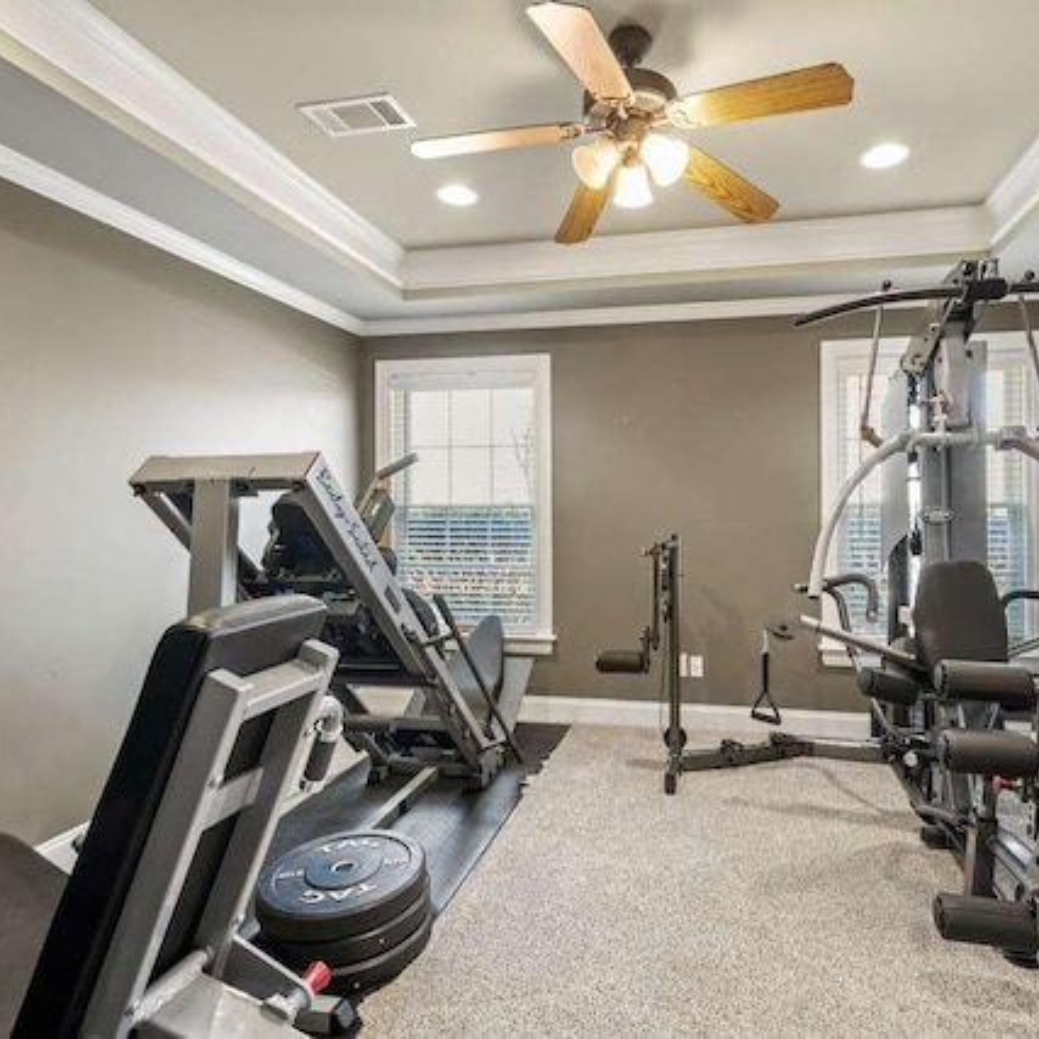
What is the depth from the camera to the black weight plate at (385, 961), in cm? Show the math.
Edges: (328, 991), (433, 931)
True span across the line of sight ≈ 33.7 cm
Span in the image = sqrt((433 - 328)^2 + (991 - 931)^2) = 121 px
Focal length ≈ 650 px
Depth = focal length * true span / span in the image = 650 * 33.7 / 121 = 181.0 cm
